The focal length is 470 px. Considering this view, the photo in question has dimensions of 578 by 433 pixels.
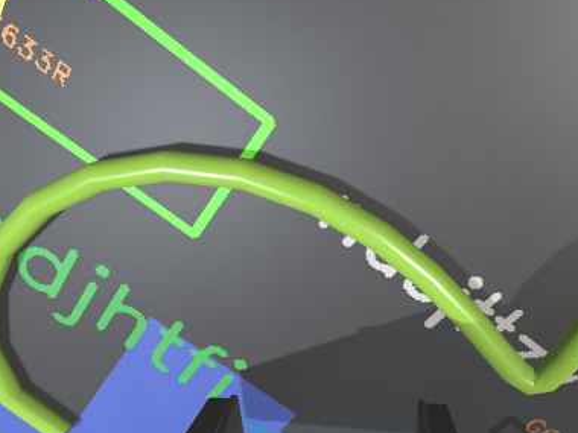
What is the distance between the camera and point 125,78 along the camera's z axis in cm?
9.0

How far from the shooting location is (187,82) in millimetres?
87

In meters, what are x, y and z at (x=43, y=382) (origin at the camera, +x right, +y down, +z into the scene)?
(-0.063, 0.044, 0.134)

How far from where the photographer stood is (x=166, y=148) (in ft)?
0.308

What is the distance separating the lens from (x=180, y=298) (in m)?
0.109

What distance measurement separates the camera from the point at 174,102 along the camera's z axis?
90mm

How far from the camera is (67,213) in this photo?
10.7 cm

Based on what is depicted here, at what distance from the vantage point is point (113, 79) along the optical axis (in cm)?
9.1

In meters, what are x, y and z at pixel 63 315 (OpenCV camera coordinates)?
(-0.053, 0.024, 0.121)

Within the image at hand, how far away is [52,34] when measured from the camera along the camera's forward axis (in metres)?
0.091

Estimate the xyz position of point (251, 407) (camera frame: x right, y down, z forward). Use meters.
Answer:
(-0.008, 0.047, 0.117)

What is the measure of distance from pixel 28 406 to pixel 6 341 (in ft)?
0.060

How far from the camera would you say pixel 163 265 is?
0.348 feet
